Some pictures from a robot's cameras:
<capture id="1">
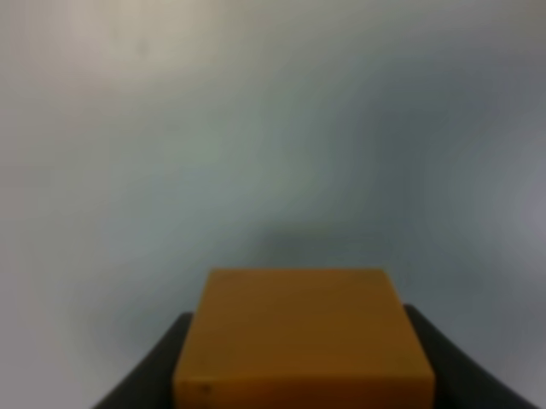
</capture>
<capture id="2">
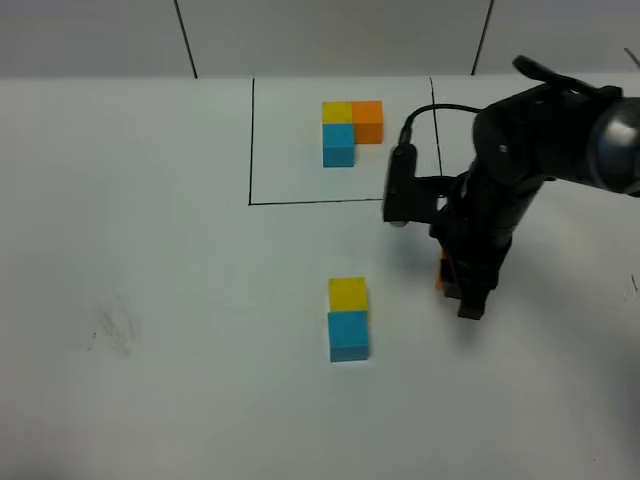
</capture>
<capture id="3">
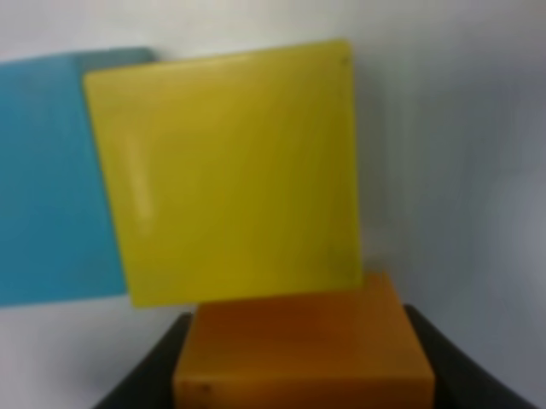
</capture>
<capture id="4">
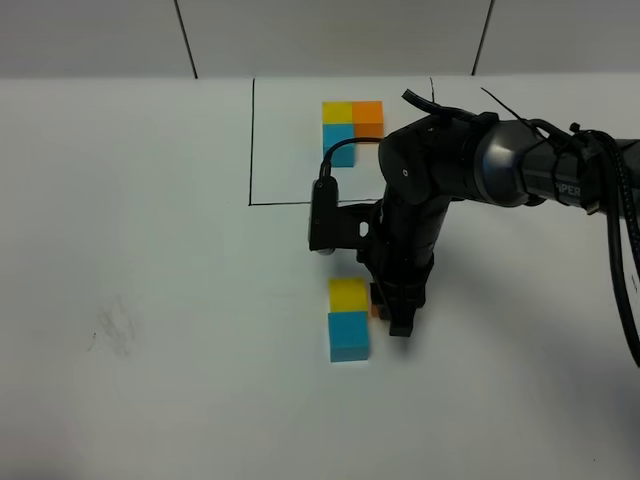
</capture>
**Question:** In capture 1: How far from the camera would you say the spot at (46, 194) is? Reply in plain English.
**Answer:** 16.7 centimetres from the camera.

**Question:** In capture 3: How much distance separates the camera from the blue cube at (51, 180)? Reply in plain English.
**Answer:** Its depth is about 9.3 centimetres.

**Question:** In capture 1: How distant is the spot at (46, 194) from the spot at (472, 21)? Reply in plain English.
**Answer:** Somewhere around 14.2 centimetres.

